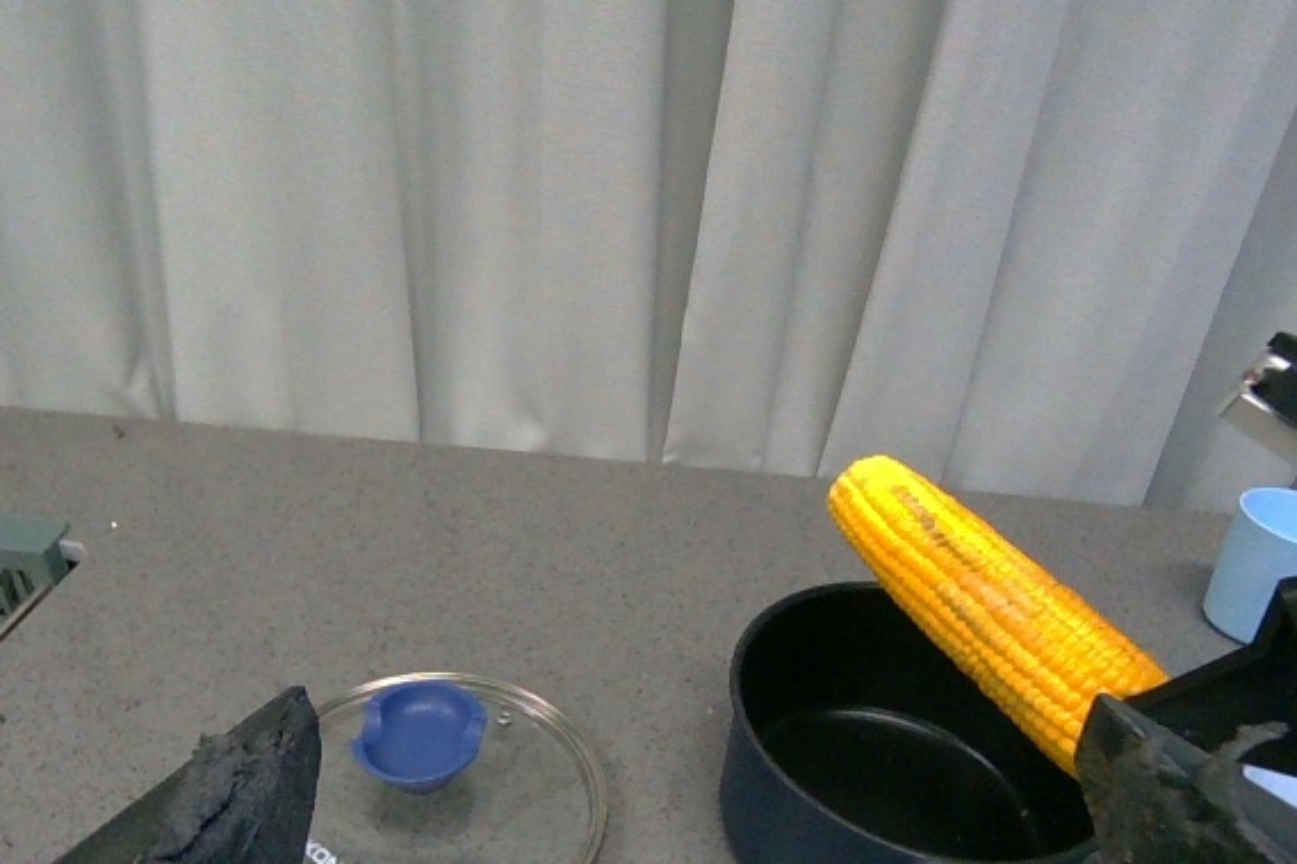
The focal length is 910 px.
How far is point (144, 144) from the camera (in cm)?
63.0
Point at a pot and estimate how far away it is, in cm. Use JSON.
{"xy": [894, 814], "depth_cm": 43.7}
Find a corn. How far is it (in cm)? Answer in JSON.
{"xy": [1015, 630], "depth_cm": 31.4}
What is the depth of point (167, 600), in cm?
55.2
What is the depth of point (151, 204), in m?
0.65
